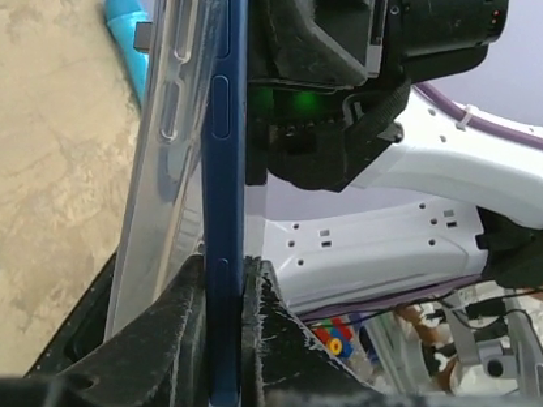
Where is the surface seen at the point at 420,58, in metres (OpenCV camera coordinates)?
(0.072, -0.071, 0.271)

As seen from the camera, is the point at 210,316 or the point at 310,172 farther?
the point at 310,172

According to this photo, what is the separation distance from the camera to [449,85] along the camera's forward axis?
2.286 feet

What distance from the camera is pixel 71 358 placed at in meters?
0.465

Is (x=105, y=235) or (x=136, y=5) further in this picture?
(x=136, y=5)

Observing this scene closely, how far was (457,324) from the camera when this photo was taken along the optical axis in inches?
34.95

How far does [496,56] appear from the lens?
0.677m

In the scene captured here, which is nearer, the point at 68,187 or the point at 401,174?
the point at 401,174

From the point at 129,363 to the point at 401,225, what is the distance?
398 mm

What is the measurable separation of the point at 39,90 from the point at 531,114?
0.576 meters

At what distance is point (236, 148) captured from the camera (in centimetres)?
10.5

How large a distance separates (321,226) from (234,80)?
0.377m

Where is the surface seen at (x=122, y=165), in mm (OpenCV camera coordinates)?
(-168, -44, 624)

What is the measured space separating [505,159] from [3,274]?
37.3 centimetres

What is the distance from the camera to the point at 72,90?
577 mm

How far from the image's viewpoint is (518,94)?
2.279 feet

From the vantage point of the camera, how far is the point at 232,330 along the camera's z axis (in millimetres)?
120
